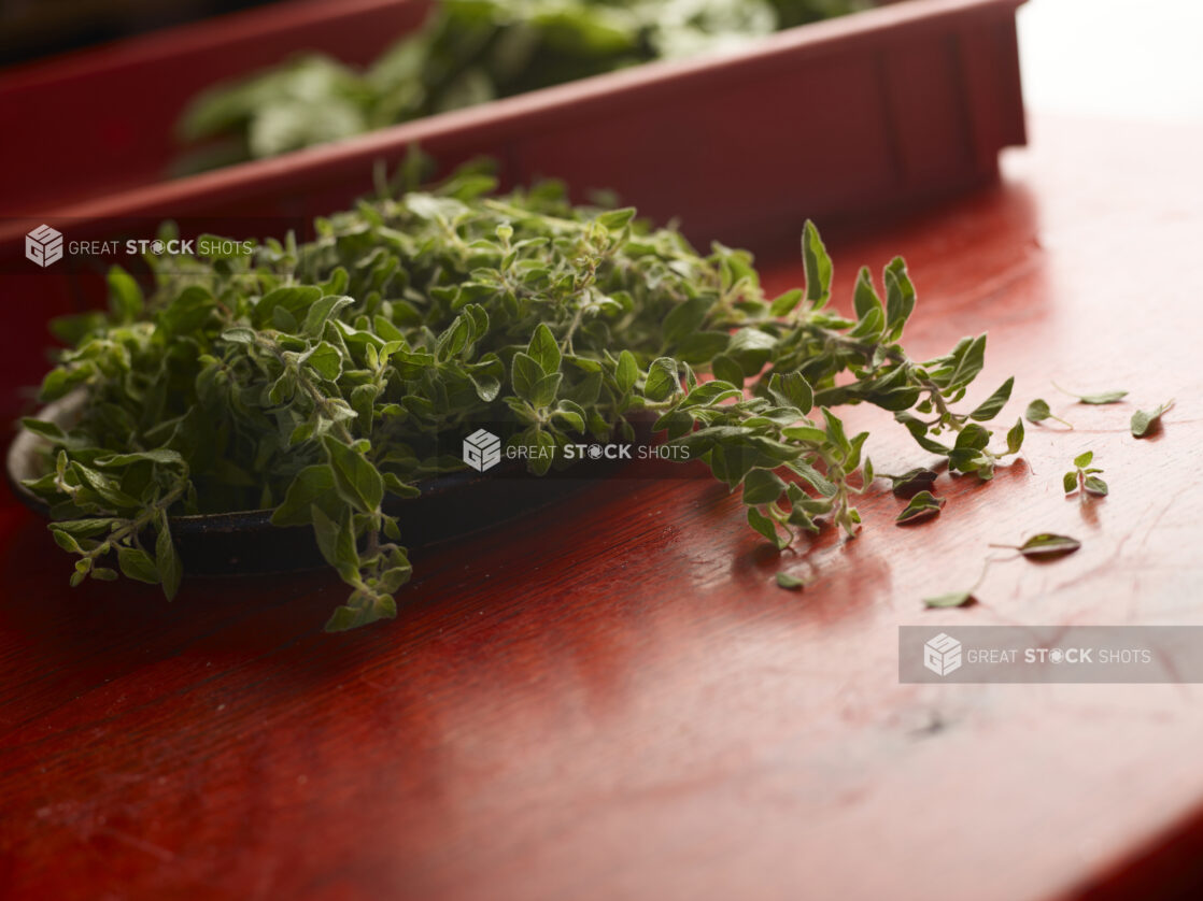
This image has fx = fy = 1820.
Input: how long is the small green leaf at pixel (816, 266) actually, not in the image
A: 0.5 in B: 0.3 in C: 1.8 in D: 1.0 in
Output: D: 1.0 in
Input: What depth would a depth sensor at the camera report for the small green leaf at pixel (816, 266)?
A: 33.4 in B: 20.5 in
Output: B: 20.5 in
